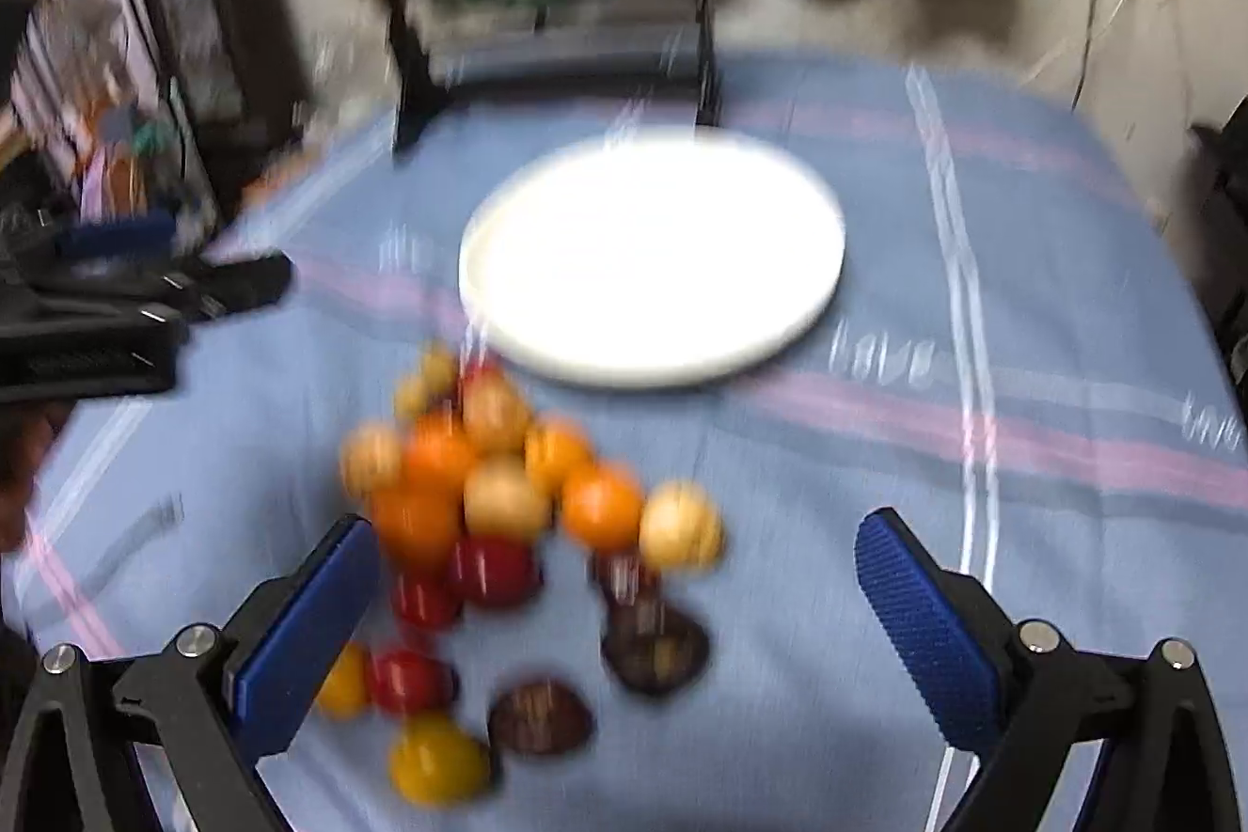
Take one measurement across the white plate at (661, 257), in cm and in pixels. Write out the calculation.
Actual size: about 25.5 cm
Edges: (460, 258), (843, 258)
Apparent size = 843 - 460 = 383 px
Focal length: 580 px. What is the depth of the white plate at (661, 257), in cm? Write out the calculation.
Distance from the camera = focal length * actual size / apparent size = 580 * 25.5 / 383 = 38.6 cm
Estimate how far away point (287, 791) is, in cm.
17.9
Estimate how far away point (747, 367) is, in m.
0.326
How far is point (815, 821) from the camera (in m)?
0.162
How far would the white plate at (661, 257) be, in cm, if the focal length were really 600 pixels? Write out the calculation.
Distance from the camera = focal length * actual size / apparent size = 600 * 25.5 / 383 = 39.9 cm
